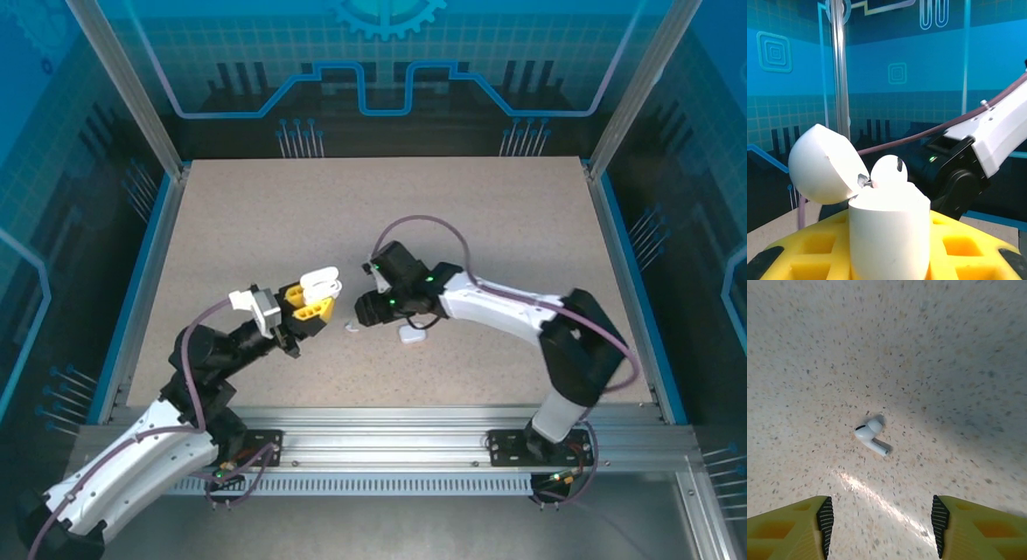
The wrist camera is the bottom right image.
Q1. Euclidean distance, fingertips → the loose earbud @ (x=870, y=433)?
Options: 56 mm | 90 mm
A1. 90 mm

